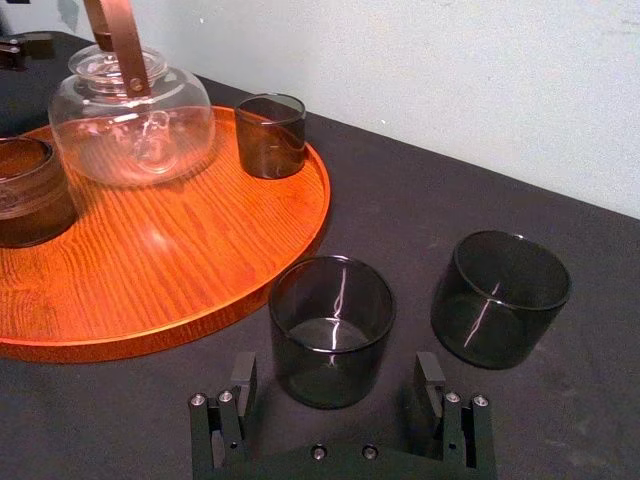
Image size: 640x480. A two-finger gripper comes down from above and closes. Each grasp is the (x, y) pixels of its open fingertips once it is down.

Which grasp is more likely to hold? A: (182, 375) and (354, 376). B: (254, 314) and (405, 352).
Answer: B

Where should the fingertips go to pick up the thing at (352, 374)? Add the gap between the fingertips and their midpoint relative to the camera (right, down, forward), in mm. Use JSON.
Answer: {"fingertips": [[251, 323], [407, 340]], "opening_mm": 88, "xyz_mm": [4, 48, 222]}

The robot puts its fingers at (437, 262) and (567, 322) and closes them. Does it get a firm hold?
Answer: Yes

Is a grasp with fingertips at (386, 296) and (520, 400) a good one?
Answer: No

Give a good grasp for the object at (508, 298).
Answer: [[430, 267], [568, 334]]

